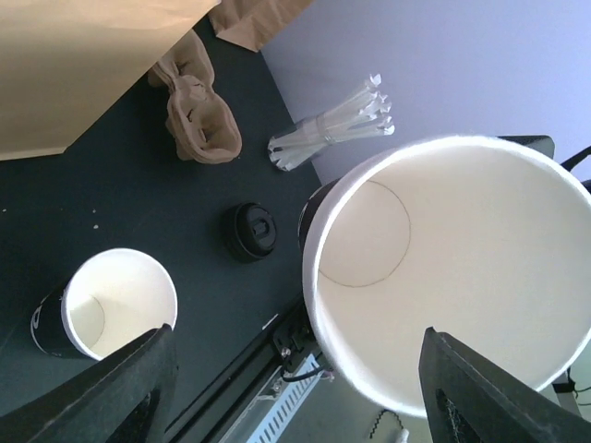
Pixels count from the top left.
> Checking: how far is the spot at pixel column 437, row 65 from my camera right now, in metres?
The camera is 0.668 m from the spot at pixel column 437, row 65.
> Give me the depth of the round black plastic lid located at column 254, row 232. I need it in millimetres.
Somewhere near 521 mm.
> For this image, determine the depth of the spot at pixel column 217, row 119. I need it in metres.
The camera is 0.531 m from the spot at pixel column 217, row 119.
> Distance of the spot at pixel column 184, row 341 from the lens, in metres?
Approximately 0.426 m.
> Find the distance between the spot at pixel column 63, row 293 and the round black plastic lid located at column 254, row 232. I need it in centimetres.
approx 28.6 cm
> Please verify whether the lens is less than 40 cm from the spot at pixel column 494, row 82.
No
